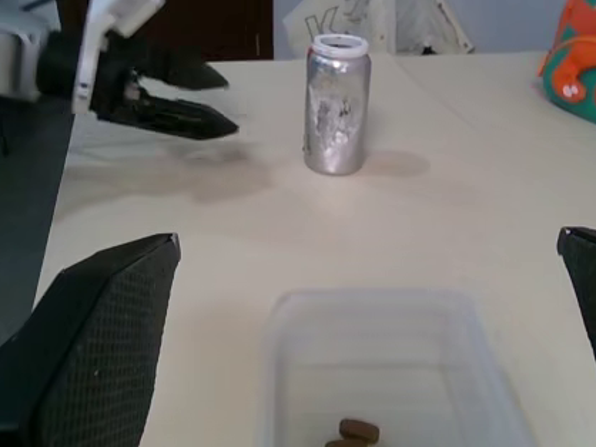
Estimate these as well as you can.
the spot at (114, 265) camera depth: 0.080 m
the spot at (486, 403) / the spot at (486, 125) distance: 0.374 m
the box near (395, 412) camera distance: 0.272 m
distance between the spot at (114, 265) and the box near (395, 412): 0.223 m
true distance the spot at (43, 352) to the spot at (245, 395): 0.223 m
